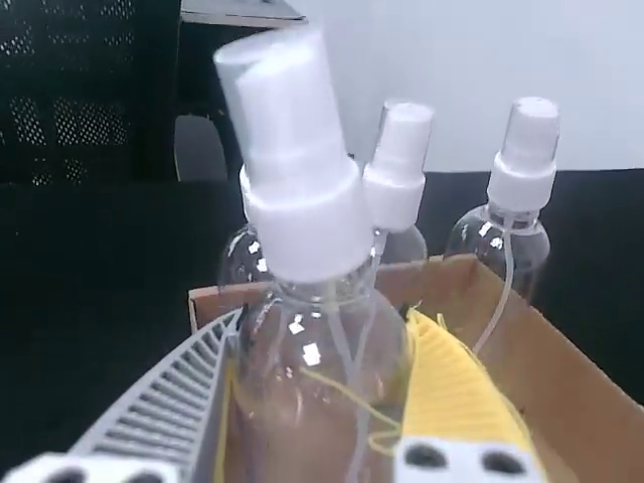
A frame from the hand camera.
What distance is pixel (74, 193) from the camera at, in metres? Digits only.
0.382
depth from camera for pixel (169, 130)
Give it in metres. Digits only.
0.448
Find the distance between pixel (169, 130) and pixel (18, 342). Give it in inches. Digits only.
10.1
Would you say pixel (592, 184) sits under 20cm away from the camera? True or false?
False
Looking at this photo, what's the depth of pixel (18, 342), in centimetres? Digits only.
24.8
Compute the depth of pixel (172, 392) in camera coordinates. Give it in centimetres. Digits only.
9.3
